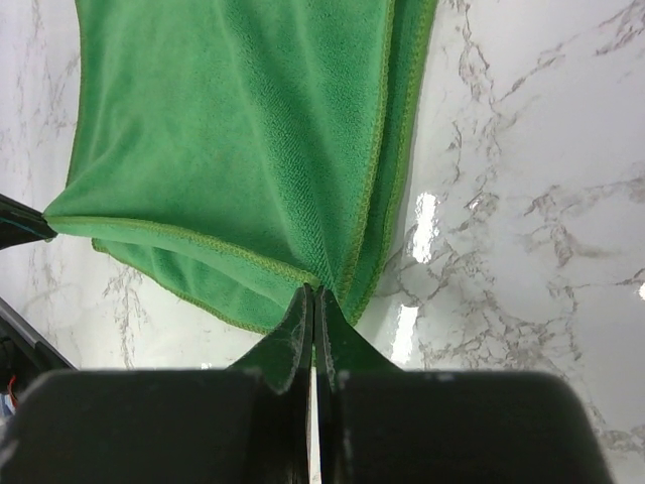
The range from the camera to the spot at (357,284) is 7.0 in.
Between the spot at (599,309) and the spot at (357,284), the distance is 3.6 in.
Comparing the spot at (125,120) and the spot at (465,264), the smaller distance from the camera belongs to the spot at (465,264).
The spot at (617,129) has a depth from the camera of 5.1 in.
Between the spot at (465,264) and the spot at (140,250), the distance is 8.2 in.
Measured from the camera, the spot at (140,250) is 10.5 in away.
